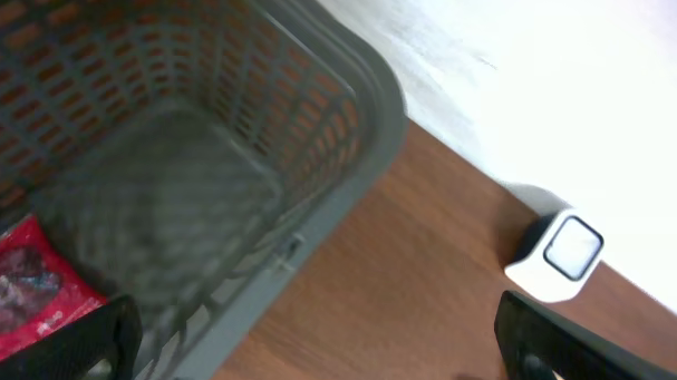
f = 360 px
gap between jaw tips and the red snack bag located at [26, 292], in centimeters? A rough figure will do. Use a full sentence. The distance separating the red snack bag located at [26, 292] from the fingertips is 40 centimeters.
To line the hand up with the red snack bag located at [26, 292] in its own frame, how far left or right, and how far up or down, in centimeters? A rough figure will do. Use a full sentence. The alignment correction needed for the red snack bag located at [26, 292] in the gripper frame is 29 centimeters to the left and 18 centimeters down.
